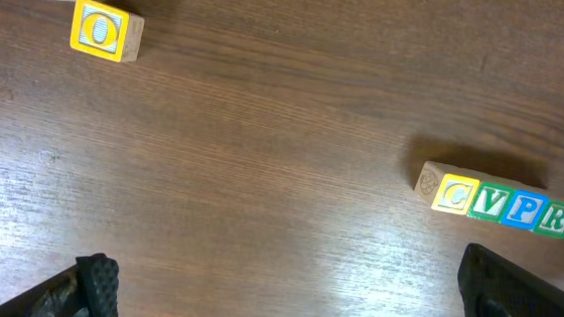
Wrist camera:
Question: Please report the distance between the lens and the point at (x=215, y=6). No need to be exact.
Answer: 0.22 m or so.

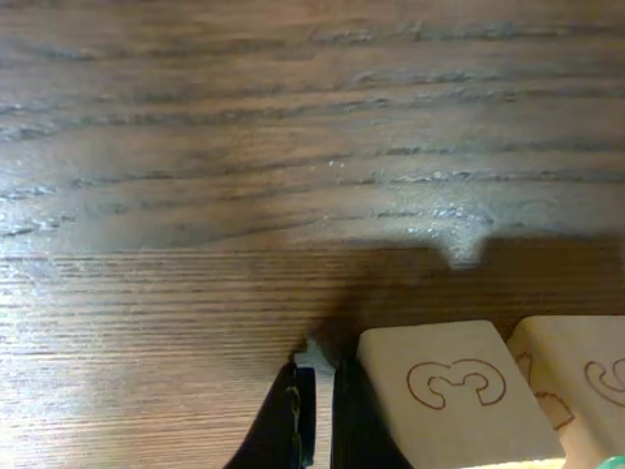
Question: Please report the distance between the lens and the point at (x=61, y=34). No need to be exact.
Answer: 0.05 m or so.

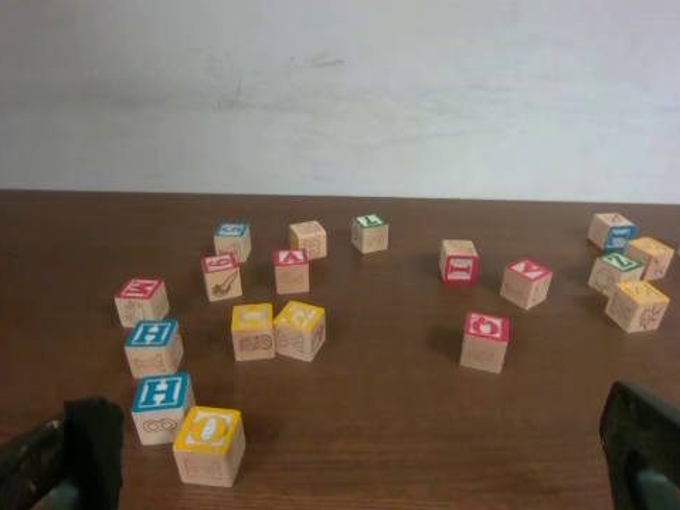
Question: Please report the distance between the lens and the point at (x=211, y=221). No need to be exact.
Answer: 0.56 m or so.

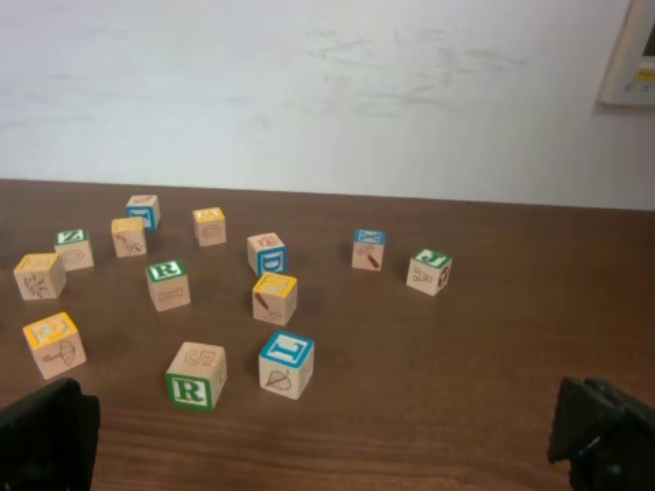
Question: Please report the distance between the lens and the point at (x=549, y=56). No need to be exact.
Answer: 0.54 m or so.

